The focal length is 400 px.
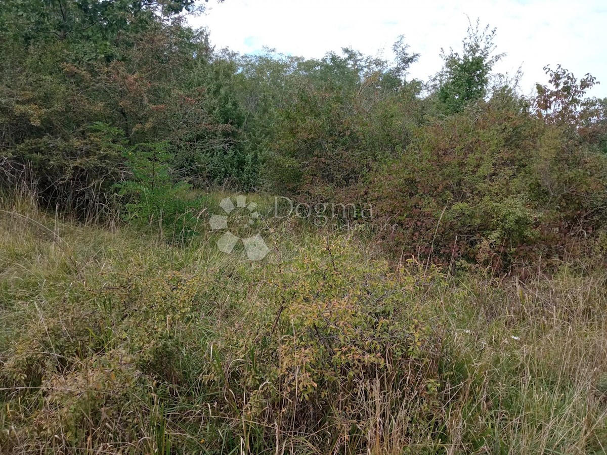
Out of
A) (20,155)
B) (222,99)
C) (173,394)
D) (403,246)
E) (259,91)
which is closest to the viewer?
(173,394)

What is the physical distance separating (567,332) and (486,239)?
1563 millimetres

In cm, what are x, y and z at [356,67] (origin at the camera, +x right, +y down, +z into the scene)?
(220, -658, 1656)

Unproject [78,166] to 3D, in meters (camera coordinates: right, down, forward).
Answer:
(-3.08, -0.84, 5.49)

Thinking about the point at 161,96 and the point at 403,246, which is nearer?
the point at 403,246

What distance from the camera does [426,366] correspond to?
2293mm

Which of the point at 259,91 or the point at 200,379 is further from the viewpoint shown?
the point at 259,91

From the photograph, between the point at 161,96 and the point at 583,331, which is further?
the point at 161,96

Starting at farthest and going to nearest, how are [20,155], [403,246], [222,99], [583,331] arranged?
[222,99], [20,155], [403,246], [583,331]

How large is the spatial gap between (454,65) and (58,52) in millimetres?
7875

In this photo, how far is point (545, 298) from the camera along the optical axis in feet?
11.6

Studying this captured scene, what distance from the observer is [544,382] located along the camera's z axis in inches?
96.8

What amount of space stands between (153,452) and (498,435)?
168 centimetres

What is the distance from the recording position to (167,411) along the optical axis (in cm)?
210

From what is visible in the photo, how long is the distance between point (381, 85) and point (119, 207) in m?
11.5

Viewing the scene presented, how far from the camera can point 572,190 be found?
4922 mm

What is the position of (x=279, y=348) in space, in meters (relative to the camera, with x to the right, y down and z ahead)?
(-0.12, 0.61, 2.02)

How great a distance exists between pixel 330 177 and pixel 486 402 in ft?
15.4

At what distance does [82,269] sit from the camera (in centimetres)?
334

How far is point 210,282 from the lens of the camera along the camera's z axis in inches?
109

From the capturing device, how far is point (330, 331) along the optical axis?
80.4 inches

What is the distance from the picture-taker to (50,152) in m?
5.42

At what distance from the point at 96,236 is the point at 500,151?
524 centimetres
